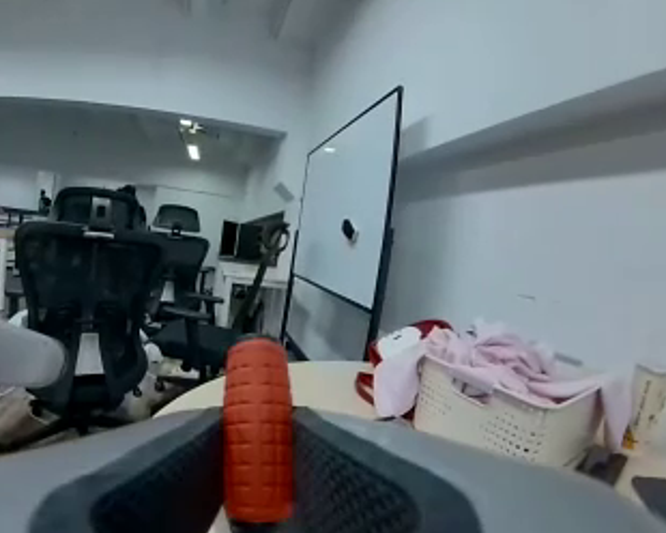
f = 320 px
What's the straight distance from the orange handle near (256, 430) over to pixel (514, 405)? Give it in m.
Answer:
0.42 m
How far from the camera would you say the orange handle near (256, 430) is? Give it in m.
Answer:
0.11 m
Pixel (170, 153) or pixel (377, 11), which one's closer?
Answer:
pixel (377, 11)
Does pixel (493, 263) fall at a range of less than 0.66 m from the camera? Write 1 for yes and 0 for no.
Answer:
0
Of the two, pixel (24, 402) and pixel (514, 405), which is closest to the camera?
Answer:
pixel (514, 405)
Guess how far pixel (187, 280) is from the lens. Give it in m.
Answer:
2.20 m
